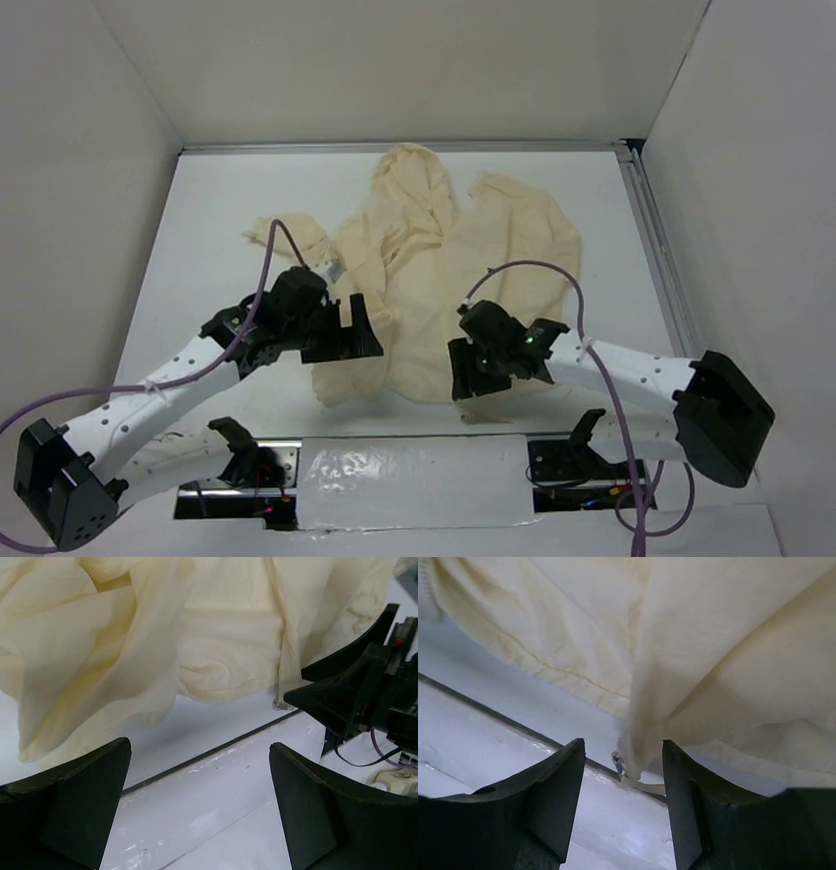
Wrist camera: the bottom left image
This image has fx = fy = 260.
Euclidean distance to the jacket at (196, 628) from fingertips (centimetres) = 14.8
